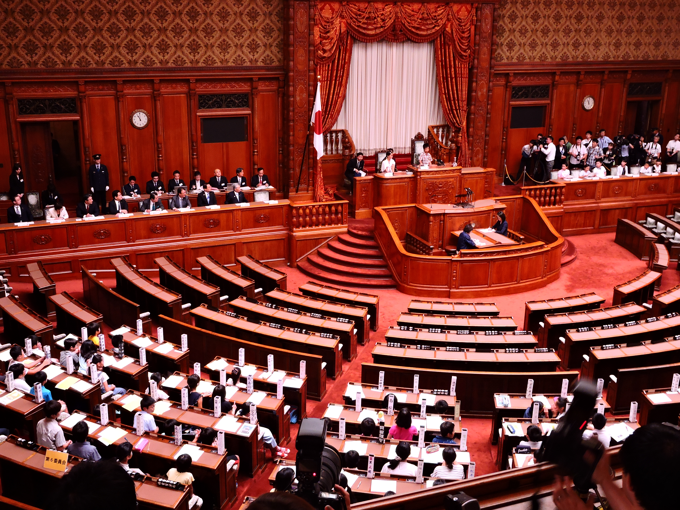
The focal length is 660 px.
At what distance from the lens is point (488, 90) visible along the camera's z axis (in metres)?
17.2

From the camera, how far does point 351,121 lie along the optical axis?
16391 mm

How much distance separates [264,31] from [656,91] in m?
12.1

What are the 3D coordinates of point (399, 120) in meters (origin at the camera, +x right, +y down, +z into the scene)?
(1.53, -3.45, 16.89)

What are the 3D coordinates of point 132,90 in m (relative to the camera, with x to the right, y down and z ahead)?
(-4.53, -3.58, 14.36)

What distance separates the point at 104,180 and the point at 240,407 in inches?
322

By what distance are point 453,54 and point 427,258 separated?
21.3 feet

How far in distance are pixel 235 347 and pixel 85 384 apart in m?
2.08

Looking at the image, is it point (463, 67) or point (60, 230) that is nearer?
point (60, 230)

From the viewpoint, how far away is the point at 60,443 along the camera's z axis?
6684 mm

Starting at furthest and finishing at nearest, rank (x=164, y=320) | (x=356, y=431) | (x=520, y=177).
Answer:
(x=520, y=177)
(x=164, y=320)
(x=356, y=431)

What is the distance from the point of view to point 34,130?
1388 centimetres

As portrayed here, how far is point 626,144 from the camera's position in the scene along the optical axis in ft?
60.6

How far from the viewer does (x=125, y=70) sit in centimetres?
1410

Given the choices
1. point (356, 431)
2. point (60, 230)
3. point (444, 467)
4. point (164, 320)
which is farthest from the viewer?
point (60, 230)

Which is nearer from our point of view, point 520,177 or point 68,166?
point 68,166

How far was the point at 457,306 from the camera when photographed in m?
11.3

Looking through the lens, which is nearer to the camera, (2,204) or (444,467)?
(444,467)

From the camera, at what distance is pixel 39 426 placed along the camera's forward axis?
21.9ft

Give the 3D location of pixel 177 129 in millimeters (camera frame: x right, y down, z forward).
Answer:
(-3715, -2864, 15008)

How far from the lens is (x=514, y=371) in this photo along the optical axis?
8742 millimetres

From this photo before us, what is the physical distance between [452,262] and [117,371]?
6.91 m

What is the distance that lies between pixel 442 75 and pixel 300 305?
28.2 feet
